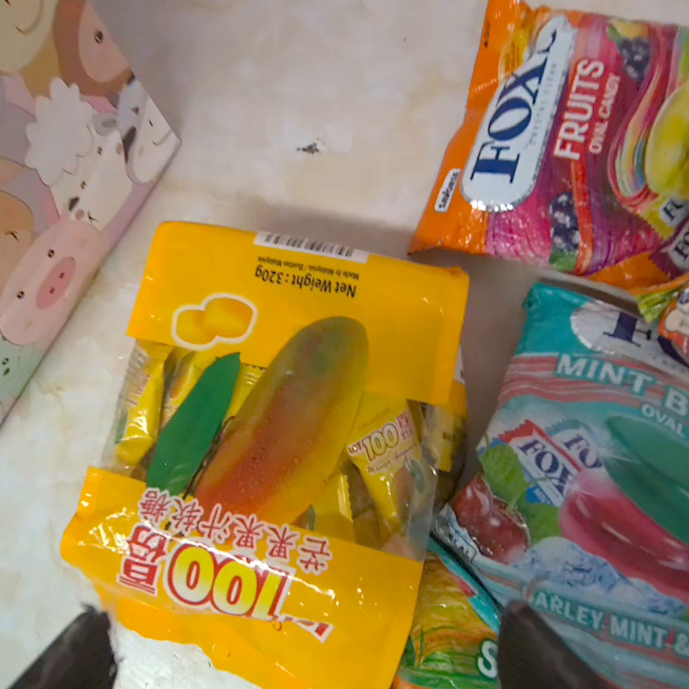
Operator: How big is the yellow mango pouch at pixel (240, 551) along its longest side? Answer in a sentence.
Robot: At its longest, the yellow mango pouch at pixel (240, 551) measures roughly 0.171 m.
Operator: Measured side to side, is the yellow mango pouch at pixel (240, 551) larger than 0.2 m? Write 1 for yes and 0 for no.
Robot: 0
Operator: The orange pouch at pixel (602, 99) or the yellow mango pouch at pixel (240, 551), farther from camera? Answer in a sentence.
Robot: Of the orange pouch at pixel (602, 99) and the yellow mango pouch at pixel (240, 551), the one with the larger depth is the orange pouch.
